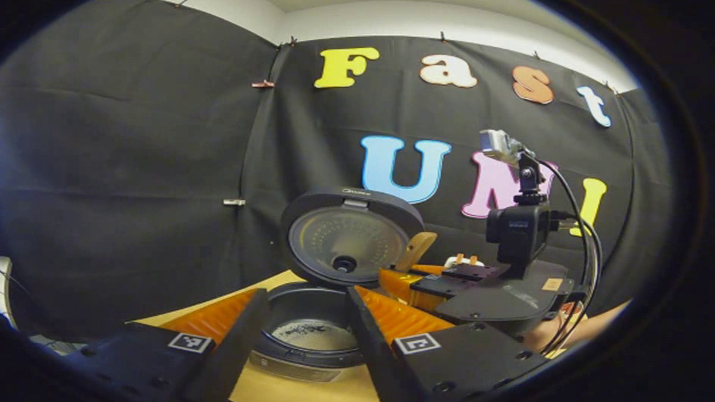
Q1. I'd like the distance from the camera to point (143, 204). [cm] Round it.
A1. Roughly 65 centimeters

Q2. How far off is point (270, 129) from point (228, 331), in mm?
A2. Roughly 1094 millimeters

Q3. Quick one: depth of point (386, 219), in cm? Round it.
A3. Roughly 34 centimeters

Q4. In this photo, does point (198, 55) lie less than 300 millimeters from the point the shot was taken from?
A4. No

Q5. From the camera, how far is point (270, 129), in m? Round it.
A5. Roughly 1.02 meters

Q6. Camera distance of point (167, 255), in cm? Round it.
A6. Roughly 77 centimeters

